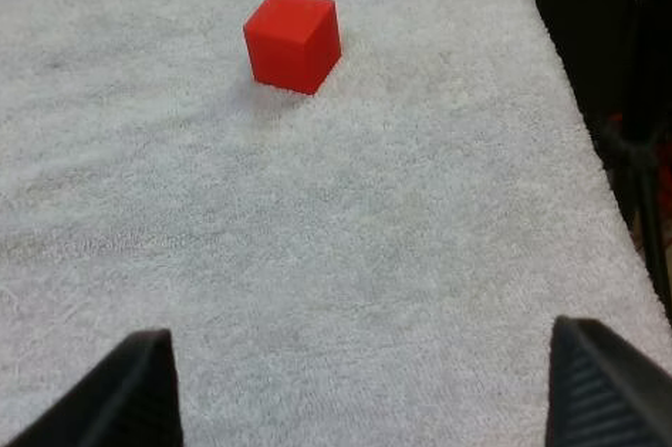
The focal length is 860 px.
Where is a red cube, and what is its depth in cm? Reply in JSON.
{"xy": [291, 39], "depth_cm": 47.2}
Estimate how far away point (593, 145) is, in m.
0.448
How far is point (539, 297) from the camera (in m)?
0.387
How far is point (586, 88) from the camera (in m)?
1.300
